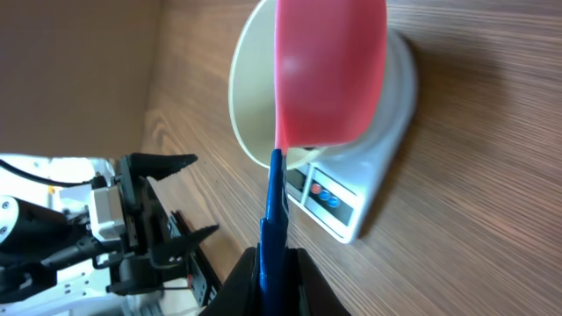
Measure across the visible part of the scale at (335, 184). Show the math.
Physical span ≈ 18.6 cm
Opposite edges: (312, 217), (416, 74)
Apparent span = √((416 - 312)² + (217 - 74)²) = 177 px
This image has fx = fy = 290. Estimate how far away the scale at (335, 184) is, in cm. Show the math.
Depth = focal length × physical span / apparent span = 290 × 18.6 / 177 = 30.5 cm
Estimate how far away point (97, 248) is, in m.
0.331
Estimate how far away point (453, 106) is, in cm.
23.8
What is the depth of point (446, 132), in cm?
24.2
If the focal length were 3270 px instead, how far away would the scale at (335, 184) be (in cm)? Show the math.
Depth = focal length × physical span / apparent span = 3270 × 18.6 / 177 = 343.6 cm
